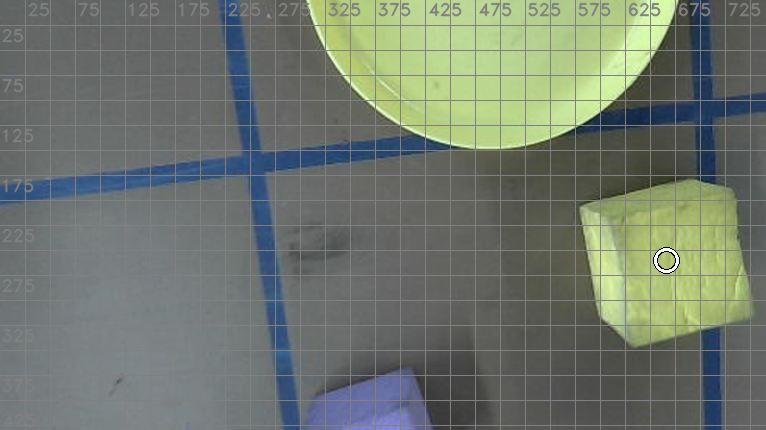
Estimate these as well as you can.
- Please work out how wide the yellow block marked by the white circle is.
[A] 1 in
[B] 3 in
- B
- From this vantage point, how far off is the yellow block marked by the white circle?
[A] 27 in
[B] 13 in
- B
